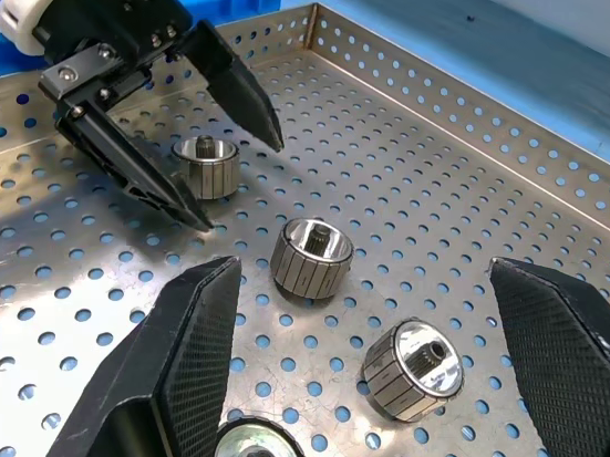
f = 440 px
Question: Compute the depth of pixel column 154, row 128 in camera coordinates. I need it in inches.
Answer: About 10.6 in.

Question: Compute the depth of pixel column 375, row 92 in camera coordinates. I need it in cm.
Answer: About 35.2 cm.

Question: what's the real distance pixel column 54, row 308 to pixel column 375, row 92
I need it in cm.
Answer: About 27.6 cm.

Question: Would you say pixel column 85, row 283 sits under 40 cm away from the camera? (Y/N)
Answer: Y.

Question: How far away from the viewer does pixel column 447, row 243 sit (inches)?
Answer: About 9.9 in.

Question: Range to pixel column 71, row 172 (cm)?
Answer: About 23.2 cm.

